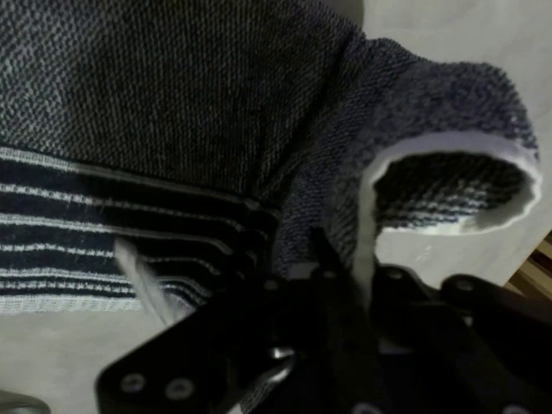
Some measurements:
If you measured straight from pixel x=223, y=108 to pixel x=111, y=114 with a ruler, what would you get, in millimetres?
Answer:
About 66mm apart.
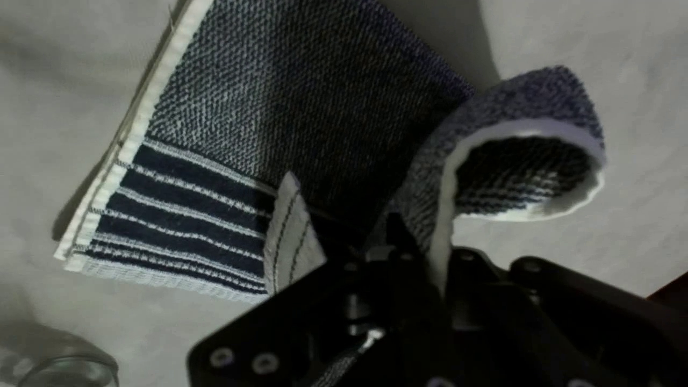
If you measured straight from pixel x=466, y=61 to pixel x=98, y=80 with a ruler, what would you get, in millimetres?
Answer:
About 225mm apart.
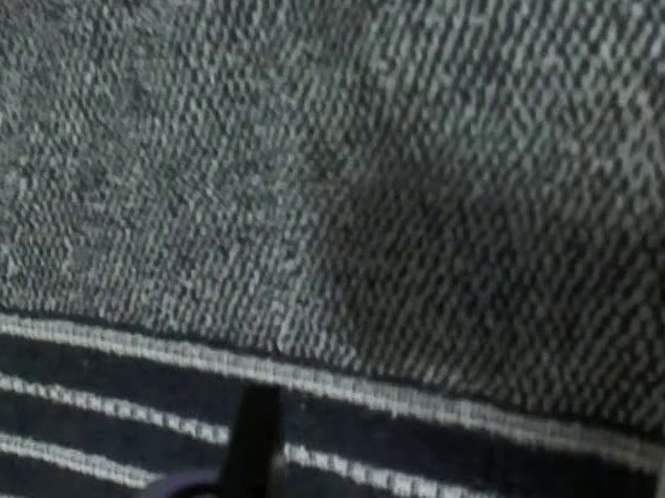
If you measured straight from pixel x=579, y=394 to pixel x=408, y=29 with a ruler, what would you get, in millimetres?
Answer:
About 87mm apart.
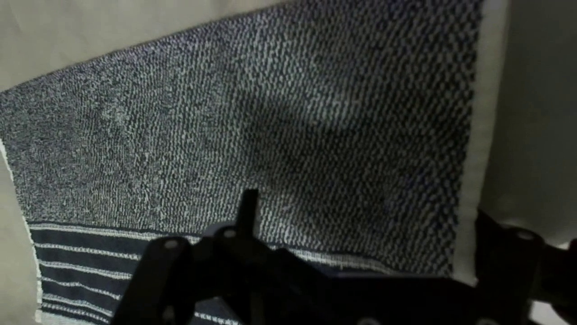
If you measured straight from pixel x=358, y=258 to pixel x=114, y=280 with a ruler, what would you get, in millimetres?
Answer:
About 225mm apart.
